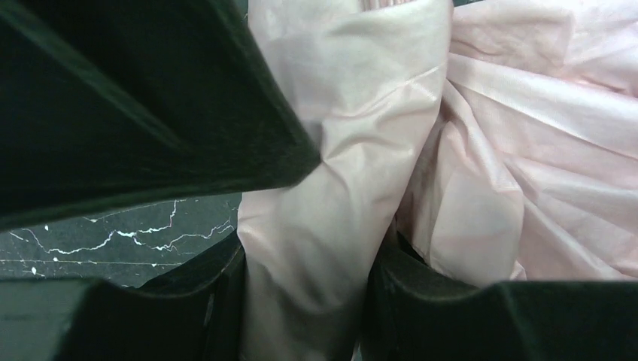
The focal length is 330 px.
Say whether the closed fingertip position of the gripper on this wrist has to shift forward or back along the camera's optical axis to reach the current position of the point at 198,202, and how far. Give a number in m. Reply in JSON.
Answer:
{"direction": "forward", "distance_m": 0.047}

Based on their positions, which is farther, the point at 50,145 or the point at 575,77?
the point at 575,77

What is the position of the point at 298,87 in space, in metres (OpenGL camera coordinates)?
(-0.004, 0.027, -0.092)

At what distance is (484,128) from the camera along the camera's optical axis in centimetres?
12.6

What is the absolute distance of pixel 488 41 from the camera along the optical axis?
4.90 inches

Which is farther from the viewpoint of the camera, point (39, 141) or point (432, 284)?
point (432, 284)

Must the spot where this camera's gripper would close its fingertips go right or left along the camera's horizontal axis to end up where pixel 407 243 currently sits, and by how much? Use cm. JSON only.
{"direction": "right", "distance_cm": 3.7}

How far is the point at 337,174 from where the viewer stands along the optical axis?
0.086 meters

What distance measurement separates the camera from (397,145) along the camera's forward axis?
88 millimetres

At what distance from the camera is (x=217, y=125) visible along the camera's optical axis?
68 millimetres

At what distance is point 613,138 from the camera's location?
0.370 feet

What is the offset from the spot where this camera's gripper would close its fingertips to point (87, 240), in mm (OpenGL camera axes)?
(-168, -25, -94)

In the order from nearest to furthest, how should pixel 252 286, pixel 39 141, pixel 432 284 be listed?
pixel 39 141 < pixel 432 284 < pixel 252 286

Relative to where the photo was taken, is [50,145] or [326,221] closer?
[50,145]

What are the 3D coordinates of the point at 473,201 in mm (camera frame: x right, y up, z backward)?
(55, -6, -111)

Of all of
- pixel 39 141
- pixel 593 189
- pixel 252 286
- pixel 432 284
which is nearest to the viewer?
pixel 39 141

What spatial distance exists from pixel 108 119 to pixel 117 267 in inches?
8.62

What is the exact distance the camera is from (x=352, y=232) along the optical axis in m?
0.087

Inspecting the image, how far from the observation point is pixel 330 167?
86mm

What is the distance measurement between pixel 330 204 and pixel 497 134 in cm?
8.2

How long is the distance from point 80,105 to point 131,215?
192 mm

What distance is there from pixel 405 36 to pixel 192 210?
16.0 centimetres

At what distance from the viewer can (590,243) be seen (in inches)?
4.76

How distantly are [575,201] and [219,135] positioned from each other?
5.15 inches

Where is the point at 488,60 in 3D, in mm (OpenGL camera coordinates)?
(70, 49, -128)

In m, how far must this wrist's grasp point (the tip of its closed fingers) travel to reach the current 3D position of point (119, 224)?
0.155

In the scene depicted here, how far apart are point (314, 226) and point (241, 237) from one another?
0.026 meters
